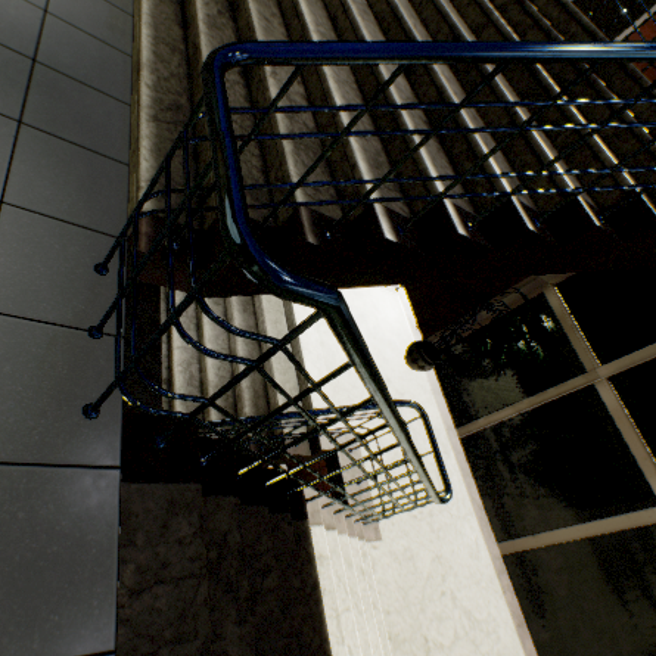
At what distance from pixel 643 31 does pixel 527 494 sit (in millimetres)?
5369

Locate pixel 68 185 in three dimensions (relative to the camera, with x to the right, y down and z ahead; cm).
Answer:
(-114, -63, 192)

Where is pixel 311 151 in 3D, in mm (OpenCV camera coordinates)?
(-98, -920, 2429)

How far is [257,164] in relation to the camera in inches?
92.6

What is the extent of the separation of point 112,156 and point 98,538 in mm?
1733

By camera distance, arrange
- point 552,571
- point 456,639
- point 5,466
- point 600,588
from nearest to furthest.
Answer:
1. point 5,466
2. point 456,639
3. point 600,588
4. point 552,571

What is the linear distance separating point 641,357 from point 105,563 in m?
5.38

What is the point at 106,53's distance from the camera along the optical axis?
101 inches

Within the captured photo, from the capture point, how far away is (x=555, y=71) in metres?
3.29

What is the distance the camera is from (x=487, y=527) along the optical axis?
5.75m

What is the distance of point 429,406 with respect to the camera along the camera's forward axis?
6250 mm

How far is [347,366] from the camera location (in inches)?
54.7

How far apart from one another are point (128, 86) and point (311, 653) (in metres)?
3.09

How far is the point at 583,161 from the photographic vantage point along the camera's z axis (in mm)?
2735

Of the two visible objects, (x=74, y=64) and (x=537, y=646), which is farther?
(x=537, y=646)

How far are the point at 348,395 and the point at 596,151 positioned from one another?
3.33m

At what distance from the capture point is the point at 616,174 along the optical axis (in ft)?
8.42

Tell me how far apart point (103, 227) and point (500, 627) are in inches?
210

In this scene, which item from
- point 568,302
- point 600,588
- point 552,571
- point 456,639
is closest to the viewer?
point 456,639

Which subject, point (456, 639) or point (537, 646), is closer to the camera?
point (456, 639)

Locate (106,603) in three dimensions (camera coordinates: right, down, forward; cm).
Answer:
(-63, 78, 129)

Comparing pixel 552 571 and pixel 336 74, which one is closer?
pixel 336 74

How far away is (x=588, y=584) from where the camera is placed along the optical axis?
5157 millimetres
